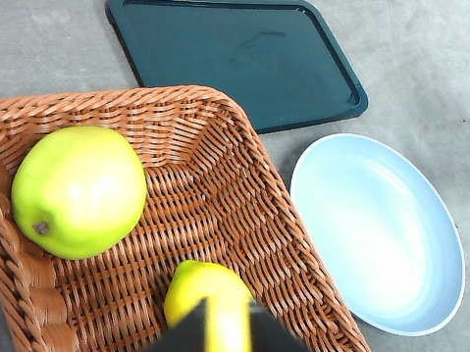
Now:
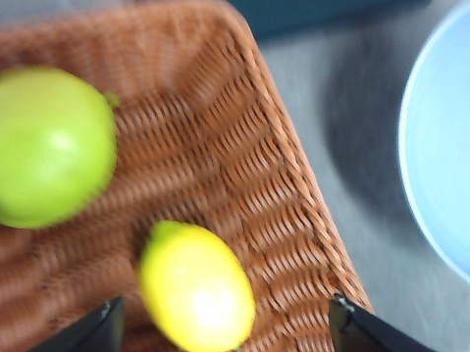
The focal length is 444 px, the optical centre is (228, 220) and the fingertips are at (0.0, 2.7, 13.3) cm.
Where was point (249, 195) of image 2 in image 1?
[248, 247]
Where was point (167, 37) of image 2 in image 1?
[180, 116]
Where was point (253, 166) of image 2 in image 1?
[251, 221]
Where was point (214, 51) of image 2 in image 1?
[216, 130]
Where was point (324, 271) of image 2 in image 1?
[320, 306]
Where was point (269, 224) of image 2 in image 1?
[267, 270]
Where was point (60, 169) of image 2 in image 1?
[110, 203]
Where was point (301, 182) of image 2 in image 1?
[296, 229]
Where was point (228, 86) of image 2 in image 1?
[227, 158]
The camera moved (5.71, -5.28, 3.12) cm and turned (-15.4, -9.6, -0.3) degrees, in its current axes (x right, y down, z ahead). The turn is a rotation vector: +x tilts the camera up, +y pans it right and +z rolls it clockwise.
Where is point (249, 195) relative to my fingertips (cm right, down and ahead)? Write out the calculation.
In image 1: (248, 247)
Lens distortion: small
With the camera's turn undone = (248, 247) rotated by (15.4, 9.6, 0.3) degrees = (326, 126)
Parallax in x = 326 - 249 = 77 px
Pixels from centre = 326 - 228 = 98 px
Depth = (focal length * move right - pixels from centre * move ahead) / parallax = (444 * 5.71 - 98 * 3.12) / 77 = (2535.24 - 305.76) / 77 = 2229.48 / 77 = 29.0 cm
Right of the camera = (x - centre x) * depth / focal length = (249 - 228) * 29.0 / 444 = 1.4 cm
Down from the camera = (y - centre y) * depth / focal length = (195 - 220) * 29.0 / 444 = -1.6 cm
From the fingertips = (right, down, depth) - fingertips = (1.4, -1.6, 29.0) - (0.0, 2.7, 13.3) = (1.4, -4.3, 15.7) cm
Between the fingers? no
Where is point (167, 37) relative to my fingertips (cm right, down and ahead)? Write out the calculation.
In image 1: (180, 116)
Lens distortion: small
With the camera's turn undone = (180, 116) rotated by (15.4, 9.6, 0.3) degrees = (255, -21)
Parallax in x = 255 - 167 = 88 px
Pixels from centre = 255 - 228 = 27 px
Depth = (focal length * move right - pixels from centre * move ahead) / parallax = (444 * 5.71 - 27 * 3.12) / 88 = (2535.24 - 84.24) / 88 = 2451 / 88 = 27.9 cm
Right of the camera = (x - centre x) * depth / focal length = (167 - 228) * 27.9 / 444 = -3.8 cm
Down from the camera = (y - centre y) * depth / focal length = (37 - 220) * 27.9 / 444 = -11.5 cm
From the fingertips = (right, down, depth) - fingertips = (-3.8, -11.5, 27.9) - (0.0, 2.7, 13.3) = (-3.8, -14.2, 14.6) cm
Between the fingers? no
